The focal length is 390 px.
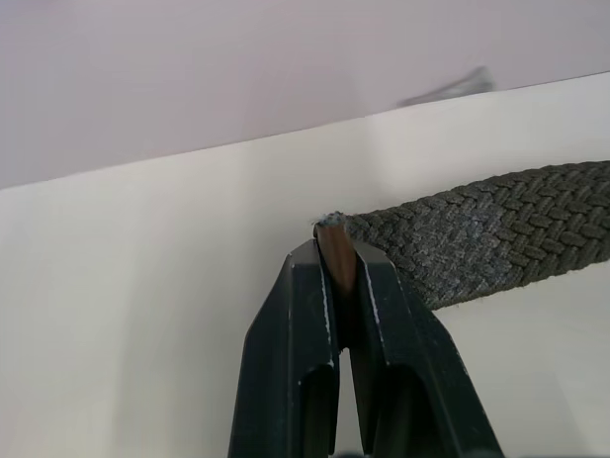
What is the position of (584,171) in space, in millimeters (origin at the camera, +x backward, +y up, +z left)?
(-109, 16, -77)

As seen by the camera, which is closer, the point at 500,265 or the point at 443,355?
the point at 443,355

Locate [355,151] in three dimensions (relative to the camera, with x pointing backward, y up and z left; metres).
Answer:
(-0.144, 0.028, -0.018)

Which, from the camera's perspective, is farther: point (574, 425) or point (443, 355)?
point (574, 425)

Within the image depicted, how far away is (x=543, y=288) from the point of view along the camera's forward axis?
0.10 m

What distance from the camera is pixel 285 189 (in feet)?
0.46

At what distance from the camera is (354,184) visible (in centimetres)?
13.4

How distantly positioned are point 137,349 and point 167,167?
71mm

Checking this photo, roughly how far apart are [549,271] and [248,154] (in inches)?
4.15

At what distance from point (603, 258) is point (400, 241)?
5.2 cm

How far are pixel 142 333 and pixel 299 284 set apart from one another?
6.5 centimetres

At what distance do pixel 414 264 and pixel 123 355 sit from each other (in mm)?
85

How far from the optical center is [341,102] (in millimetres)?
161

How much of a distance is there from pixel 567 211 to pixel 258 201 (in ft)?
0.30

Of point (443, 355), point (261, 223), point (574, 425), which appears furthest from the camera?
point (261, 223)

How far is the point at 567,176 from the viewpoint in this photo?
0.360 feet

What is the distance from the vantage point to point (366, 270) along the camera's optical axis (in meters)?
0.07

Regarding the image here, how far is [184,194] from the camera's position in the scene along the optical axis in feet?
0.47

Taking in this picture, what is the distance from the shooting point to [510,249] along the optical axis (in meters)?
0.11

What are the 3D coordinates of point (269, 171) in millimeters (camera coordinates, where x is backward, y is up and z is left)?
(-144, 21, 13)

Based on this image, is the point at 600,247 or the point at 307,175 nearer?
the point at 600,247

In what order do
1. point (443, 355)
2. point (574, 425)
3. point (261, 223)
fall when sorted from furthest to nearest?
point (261, 223) > point (574, 425) > point (443, 355)

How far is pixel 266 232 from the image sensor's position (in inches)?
5.06
